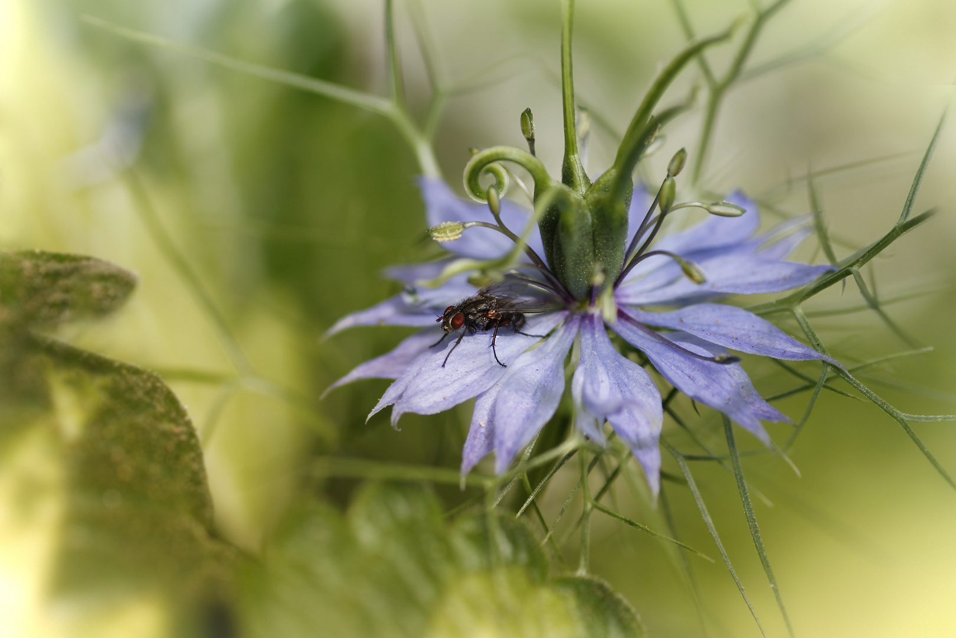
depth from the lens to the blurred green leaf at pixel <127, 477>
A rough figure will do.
3 inches
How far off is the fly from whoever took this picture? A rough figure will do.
3 inches
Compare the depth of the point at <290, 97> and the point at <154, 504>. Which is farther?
The point at <290, 97>
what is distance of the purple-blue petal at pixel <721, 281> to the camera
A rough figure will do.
3 inches
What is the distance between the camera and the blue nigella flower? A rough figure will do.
3 inches
